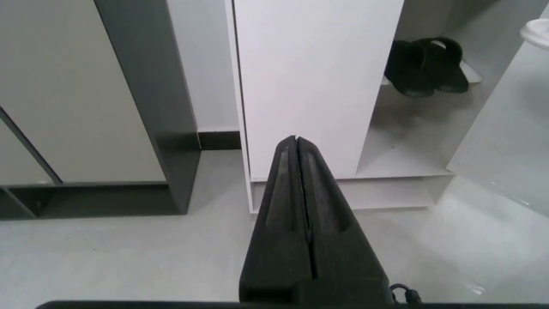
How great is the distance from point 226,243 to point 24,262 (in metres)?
0.472

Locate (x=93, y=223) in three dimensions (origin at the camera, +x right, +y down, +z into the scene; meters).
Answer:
(-0.463, 0.165, 0.733)

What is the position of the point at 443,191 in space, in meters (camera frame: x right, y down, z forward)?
(0.419, 0.079, 0.692)

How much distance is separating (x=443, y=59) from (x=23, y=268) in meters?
1.030

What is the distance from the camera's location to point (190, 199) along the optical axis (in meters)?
0.786

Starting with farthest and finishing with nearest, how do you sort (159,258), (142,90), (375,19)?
1. (159,258)
2. (142,90)
3. (375,19)

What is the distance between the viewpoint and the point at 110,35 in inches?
16.08

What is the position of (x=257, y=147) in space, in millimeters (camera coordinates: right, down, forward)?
(-30, -25, 574)

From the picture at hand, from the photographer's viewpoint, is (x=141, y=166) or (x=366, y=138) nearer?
(x=141, y=166)

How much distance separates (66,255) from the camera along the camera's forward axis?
678 millimetres

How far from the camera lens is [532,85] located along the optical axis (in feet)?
1.527

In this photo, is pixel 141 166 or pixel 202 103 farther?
pixel 202 103

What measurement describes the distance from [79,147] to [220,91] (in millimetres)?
362

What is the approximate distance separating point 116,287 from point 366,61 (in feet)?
2.255

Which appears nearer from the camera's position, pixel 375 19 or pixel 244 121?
pixel 375 19

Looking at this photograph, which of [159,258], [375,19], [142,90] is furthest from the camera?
[159,258]

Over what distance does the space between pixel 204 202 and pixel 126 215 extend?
20.1cm

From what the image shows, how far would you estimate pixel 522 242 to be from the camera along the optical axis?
0.686 m

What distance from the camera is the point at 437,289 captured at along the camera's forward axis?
0.618m

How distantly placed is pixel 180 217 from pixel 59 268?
285 mm

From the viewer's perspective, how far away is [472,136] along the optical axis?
572 mm

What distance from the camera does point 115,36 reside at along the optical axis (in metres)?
0.423

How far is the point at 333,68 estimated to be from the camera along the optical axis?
1.511ft
